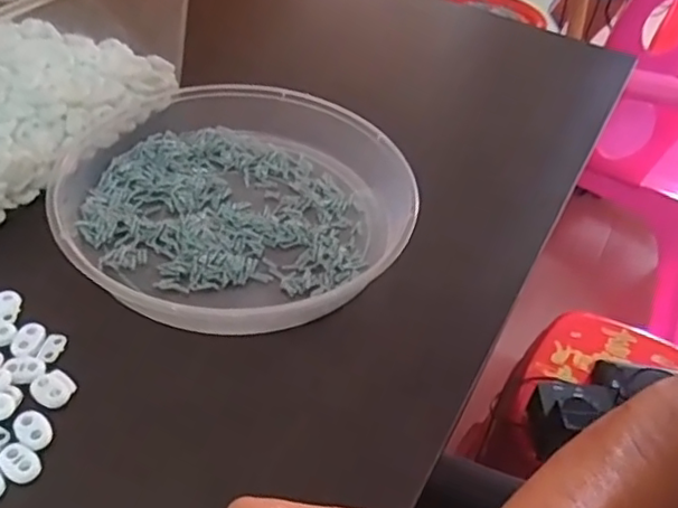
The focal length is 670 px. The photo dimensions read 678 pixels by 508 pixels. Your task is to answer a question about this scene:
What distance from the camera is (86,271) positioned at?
1.256 ft

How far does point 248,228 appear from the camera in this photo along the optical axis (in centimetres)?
46.3

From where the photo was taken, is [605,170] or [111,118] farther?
[605,170]

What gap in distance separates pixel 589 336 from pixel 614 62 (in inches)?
13.18

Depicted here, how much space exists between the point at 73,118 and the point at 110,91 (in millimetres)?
40

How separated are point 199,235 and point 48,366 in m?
0.13

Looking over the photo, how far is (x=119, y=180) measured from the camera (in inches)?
19.07

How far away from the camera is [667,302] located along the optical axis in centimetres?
130.6

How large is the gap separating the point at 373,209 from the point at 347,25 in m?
0.44

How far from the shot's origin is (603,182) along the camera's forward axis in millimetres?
1163

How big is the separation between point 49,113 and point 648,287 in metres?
1.51

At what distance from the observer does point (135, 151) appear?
505 millimetres

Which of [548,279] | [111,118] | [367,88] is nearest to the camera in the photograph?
[111,118]

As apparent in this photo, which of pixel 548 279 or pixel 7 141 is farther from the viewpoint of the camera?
pixel 548 279

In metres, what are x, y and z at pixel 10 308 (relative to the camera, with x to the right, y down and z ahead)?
(-0.192, 0.032, 0.394)

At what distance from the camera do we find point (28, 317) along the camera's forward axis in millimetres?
392

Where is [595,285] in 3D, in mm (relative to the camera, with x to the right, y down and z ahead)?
(603, 75, 1581)

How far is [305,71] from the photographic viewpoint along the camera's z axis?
0.89 metres

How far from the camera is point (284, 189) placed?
499mm

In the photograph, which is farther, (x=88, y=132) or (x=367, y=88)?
(x=367, y=88)

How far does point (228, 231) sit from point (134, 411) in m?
0.14

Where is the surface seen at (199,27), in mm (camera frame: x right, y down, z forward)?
(-188, -305, 906)

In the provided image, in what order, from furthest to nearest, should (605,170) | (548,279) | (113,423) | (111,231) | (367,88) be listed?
(548,279)
(605,170)
(367,88)
(111,231)
(113,423)
